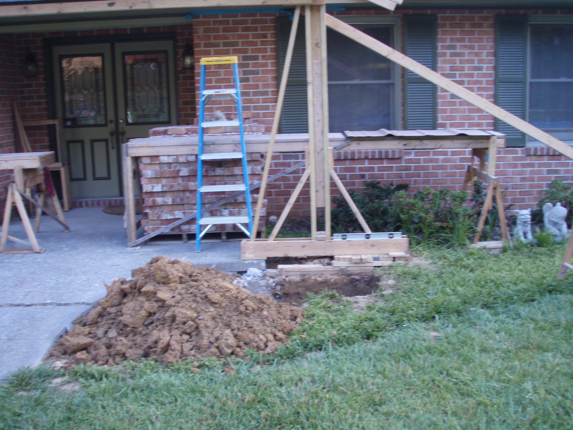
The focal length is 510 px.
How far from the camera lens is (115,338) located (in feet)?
11.3

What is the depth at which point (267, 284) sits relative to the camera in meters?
4.48

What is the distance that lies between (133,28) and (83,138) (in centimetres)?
189

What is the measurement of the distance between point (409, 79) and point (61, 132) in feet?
17.0

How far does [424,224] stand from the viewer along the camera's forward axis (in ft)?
17.8

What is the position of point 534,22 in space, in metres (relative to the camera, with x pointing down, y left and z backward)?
(-2.45, -3.17, -6.56)

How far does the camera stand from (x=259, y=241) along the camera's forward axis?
477 centimetres

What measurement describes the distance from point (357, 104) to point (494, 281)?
3152 millimetres

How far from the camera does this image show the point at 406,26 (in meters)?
6.36

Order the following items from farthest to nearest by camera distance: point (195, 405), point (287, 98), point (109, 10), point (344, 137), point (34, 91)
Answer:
1. point (34, 91)
2. point (287, 98)
3. point (344, 137)
4. point (109, 10)
5. point (195, 405)

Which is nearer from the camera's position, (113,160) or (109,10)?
(109,10)

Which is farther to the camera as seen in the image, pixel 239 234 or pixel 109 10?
pixel 239 234

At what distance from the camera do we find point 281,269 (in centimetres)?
466

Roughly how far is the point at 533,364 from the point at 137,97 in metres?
6.86

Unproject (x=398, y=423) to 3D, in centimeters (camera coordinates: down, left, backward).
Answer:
(105, -56, -259)

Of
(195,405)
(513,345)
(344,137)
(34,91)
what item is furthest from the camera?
(34,91)

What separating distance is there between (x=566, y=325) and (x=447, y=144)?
2307mm

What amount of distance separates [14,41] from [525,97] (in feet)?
23.9

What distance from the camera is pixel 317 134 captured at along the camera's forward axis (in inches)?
183

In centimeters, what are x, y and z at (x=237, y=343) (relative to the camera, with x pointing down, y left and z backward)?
(84, 32, -338)

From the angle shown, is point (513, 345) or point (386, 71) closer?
point (513, 345)

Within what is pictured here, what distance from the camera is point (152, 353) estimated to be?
3309 millimetres

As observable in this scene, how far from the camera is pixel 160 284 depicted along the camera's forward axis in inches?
149
